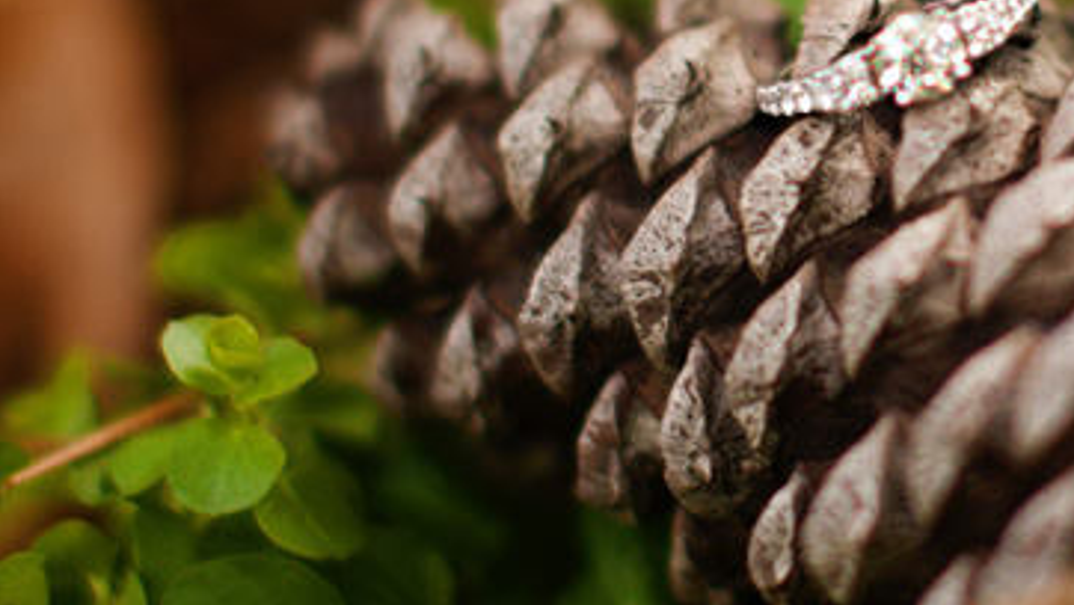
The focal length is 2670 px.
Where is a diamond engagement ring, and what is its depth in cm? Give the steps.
Position in the image: (912, 54)
Edges: (769, 114), (1033, 1)
Size in pixels = sqrt((1033 - 769)**2 + (114 - 1)**2) = 287 px
Real size ~ 2.0 cm
Distance from the camera = focal length * real size / size in pixels = 2670 * 2.0 / 287 = 18.6 cm
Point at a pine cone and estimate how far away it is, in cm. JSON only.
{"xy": [1060, 372], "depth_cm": 16.4}
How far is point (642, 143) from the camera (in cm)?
18.5
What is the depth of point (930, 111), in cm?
18.2
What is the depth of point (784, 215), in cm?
17.9
